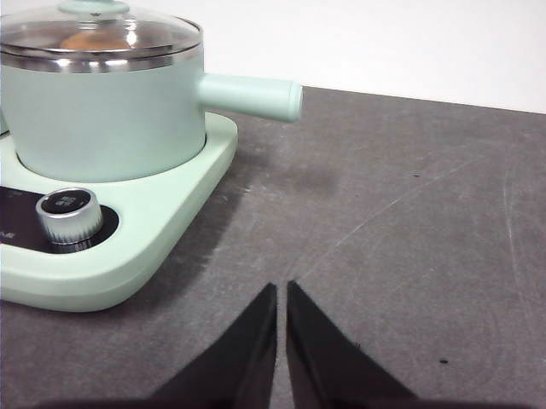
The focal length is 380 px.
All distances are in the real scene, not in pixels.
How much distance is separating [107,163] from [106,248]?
0.079 m

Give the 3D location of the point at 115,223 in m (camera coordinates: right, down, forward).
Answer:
(-0.103, 0.013, 0.242)

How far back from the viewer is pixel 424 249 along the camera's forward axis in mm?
329

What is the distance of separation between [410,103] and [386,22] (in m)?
0.137

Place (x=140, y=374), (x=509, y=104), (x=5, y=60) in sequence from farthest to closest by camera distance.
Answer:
1. (x=509, y=104)
2. (x=5, y=60)
3. (x=140, y=374)

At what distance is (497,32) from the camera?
609 mm

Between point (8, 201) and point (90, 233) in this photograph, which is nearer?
point (90, 233)

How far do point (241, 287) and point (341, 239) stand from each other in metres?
0.102

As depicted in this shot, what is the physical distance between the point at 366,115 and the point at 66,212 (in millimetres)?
473

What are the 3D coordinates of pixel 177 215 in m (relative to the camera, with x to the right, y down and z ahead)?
(-0.070, 0.008, 0.265)

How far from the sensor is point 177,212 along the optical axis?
26.5 cm

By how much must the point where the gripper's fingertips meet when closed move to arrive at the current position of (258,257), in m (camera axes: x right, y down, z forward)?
(-0.018, 0.014, 0.185)

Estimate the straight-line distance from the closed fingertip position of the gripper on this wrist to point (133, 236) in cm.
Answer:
14.5

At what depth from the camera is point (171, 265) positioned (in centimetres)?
29.4

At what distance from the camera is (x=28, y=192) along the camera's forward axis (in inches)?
10.43

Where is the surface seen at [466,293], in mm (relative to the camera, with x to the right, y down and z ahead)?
(139, 68, 289)

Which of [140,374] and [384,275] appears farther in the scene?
[384,275]

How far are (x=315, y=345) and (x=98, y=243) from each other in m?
0.184

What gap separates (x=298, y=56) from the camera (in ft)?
2.244

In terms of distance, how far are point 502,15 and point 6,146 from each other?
680 mm

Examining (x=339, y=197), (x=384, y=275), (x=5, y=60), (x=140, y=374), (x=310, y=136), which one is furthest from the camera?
(x=310, y=136)

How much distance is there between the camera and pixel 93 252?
0.725 ft

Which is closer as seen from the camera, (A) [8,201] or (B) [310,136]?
(A) [8,201]

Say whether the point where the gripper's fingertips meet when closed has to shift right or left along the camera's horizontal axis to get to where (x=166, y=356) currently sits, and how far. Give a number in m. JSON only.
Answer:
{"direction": "left", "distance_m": 0.068}

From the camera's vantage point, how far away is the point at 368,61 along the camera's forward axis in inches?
26.24

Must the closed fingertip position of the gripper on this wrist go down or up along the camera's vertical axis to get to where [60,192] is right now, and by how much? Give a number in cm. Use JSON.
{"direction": "up", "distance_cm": 3.7}

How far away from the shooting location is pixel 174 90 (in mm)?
278
